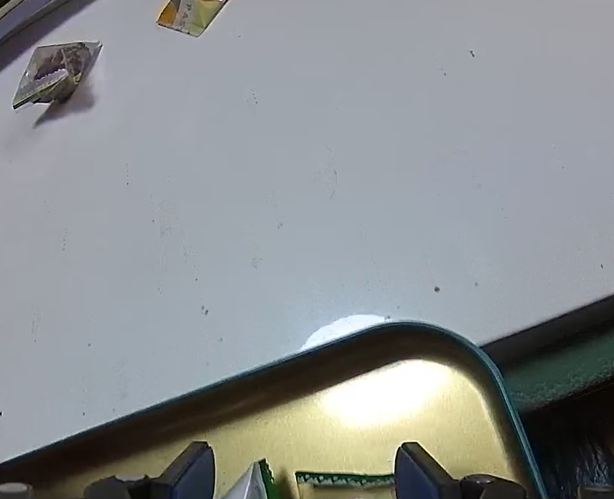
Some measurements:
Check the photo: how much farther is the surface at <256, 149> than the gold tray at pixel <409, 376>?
90 millimeters

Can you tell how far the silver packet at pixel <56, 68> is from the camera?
356 millimeters

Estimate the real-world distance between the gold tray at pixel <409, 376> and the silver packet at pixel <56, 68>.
327 millimeters

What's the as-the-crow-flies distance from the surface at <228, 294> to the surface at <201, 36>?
204 millimeters

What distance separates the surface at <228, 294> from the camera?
269 millimeters

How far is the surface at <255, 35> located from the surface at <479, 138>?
172 millimeters

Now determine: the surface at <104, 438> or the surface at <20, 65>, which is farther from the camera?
the surface at <20, 65>

